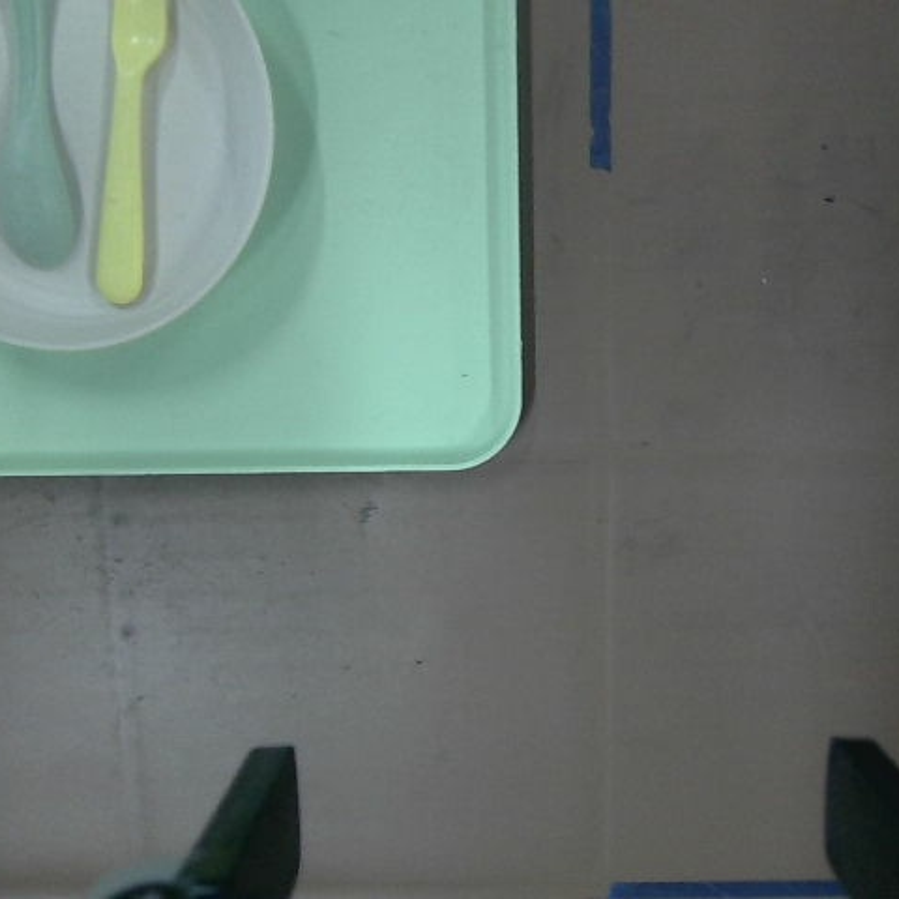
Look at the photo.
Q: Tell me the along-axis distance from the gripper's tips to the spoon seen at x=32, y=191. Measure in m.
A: 0.259 m
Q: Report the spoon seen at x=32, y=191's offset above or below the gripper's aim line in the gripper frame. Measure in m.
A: up by 0.153 m
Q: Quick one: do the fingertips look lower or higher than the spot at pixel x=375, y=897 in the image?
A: higher
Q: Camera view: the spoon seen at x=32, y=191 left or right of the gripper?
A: left
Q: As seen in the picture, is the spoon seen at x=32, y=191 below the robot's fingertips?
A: nope
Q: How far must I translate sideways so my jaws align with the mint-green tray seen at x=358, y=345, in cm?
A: left by 7.9 cm
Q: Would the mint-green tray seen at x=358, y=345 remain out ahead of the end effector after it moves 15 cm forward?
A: yep
